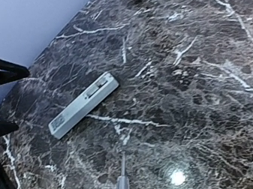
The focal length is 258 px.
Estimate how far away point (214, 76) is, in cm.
35.6
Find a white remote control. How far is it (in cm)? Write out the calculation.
Position in the image: (83, 105)
Opposite edges: (51, 133), (114, 77)
Apparent size = sqrt((114 - 51)^2 + (133 - 77)^2) = 84 px
Physical size: about 15.1 cm
Distance = focal length * physical size / apparent size = 258 * 15.1 / 84 = 46.4 cm
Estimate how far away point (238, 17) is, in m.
0.394
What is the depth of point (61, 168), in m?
0.419
